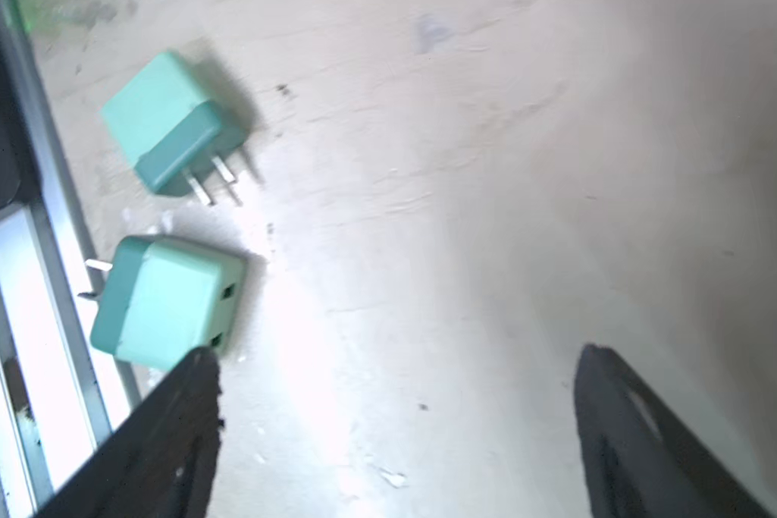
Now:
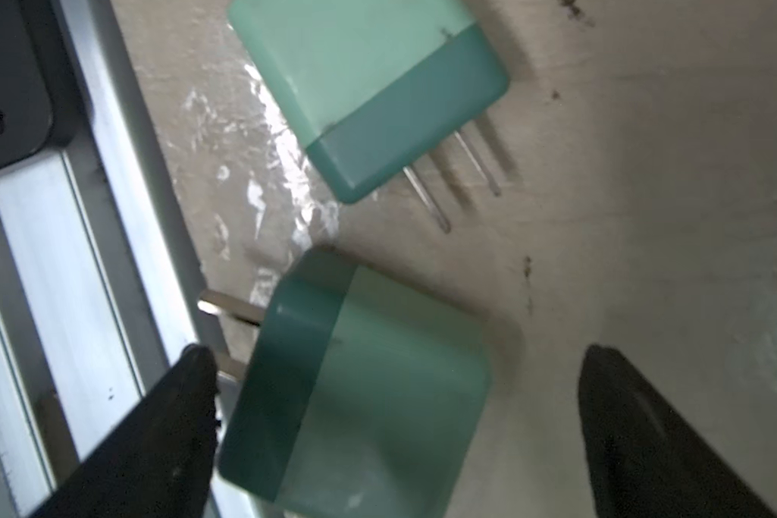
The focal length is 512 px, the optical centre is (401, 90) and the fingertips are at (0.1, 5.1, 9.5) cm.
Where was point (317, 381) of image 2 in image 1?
[135, 284]
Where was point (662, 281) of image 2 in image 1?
[340, 224]
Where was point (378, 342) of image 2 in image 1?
[166, 262]
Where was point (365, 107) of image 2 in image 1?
[157, 145]
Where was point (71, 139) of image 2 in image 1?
[31, 199]
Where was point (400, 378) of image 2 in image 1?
[175, 275]
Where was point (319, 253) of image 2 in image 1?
[155, 235]
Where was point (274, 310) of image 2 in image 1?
[117, 253]
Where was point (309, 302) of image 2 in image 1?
[133, 246]
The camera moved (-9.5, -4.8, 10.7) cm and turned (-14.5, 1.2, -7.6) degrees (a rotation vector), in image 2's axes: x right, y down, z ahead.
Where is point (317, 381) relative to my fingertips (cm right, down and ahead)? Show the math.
Same point in image 1: (135, 284)
Lens distortion: small
Corrected for the turn = (135, 284) rotated by (14.5, -1.2, 7.6) degrees = (121, 113)
Parallax in y = 113 - 381 = -268 px
Pixels from centre = 113 - 90 = 23 px
Depth = (focal length · move down - pixels from centre · move ahead) / parallax = (512 · (-4.8) - 23 · 10.7) / (-268) = (-2457.6 - 246.1) / (-268) = -2703.7 / (-268) = 10.1 cm
Right of the camera ≈ -1.7 cm
Down from the camera ≈ 5.4 cm
From the fingertips = (right, down, depth) - fingertips = (-1.7, 5.4, 10.1) - (0.1, 5.1, 9.5) = (-1.8, 0.3, 0.6) cm
If I closed now, would that point be between the fingertips? yes
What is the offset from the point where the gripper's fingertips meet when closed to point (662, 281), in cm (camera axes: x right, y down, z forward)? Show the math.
Same point in image 1: (340, 224)
Lens distortion: small
Corrected for the turn = (340, 224) rotated by (14.5, -1.2, 7.6) degrees = (323, 82)
Parallax in x = 323 - 662 = -339 px
Pixels from centre = 323 - 401 = -78 px
Depth = (focal length · move right - pixels from centre · move ahead) / parallax = (512 · (-9.5) - (-78) · 10.7) / (-339) = (-4864 - (-834.6)) / (-339) = -4029.4 / (-339) = 11.9 cm
Right of the camera ≈ 6.1 cm
Down from the camera ≈ 4.2 cm
From the fingertips = (right, down, depth) - fingertips = (6.1, 4.2, 11.9) - (0.1, 5.1, 9.5) = (6.0, -0.9, 2.4) cm
If I closed now, would that point be between the fingertips? no
